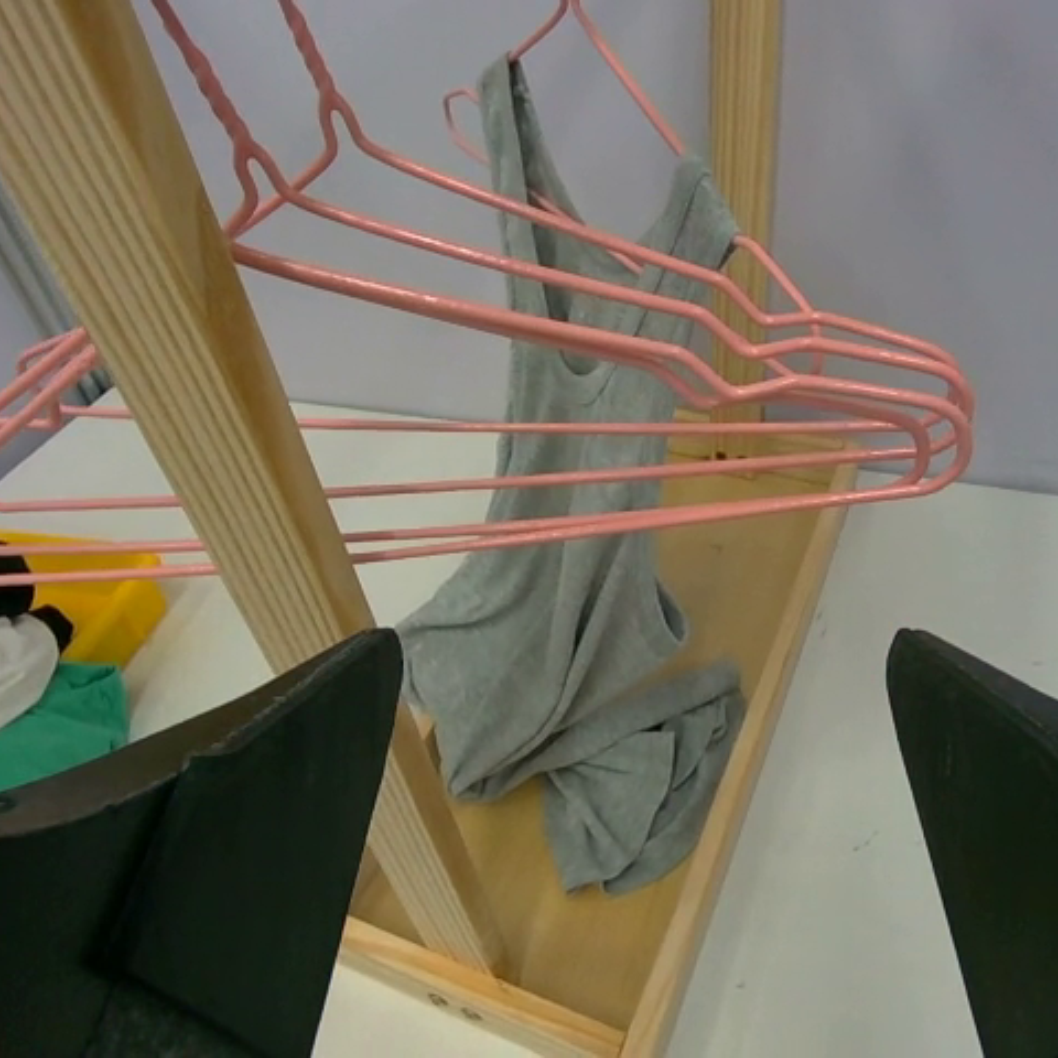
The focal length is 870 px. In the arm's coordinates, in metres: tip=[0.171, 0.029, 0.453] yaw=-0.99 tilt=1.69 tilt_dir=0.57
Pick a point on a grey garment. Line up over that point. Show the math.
Grey garment: at (536, 649)
Spot straight below the gripper: below the picture
Error right in the picture ≈ -0.093 m
Error up in the picture ≈ 0.279 m
Picture right, in the arm's axes = (cos(yaw), sin(yaw)) = (cos(-0.99), sin(-0.99)) = (0.549, -0.836)
Picture up, in the arm's axes = (-sin(yaw), cos(yaw)) = (0.836, 0.549)
Move = error right × picture right + error up × picture up = -0.093 × (0.549, -0.836) + 0.279 × (0.836, 0.549) = (0.182, 0.231) m
Target = tip + move = (0.171, 0.029) + (0.182, 0.231) = (0.353, 0.260) m
Length of the move = √(0.182² + 0.231²) = 0.294 m
Lined up before moving (within 0.02 m)? 0.294 ≥ 0.02, so no
